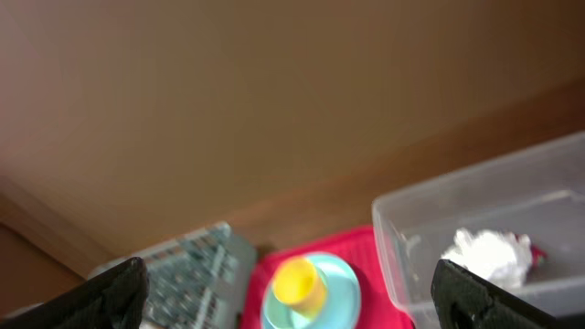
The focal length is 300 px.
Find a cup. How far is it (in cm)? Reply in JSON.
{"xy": [299, 288], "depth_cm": 44.7}
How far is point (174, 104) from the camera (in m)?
0.672
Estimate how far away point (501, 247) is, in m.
0.369
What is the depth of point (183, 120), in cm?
69.6
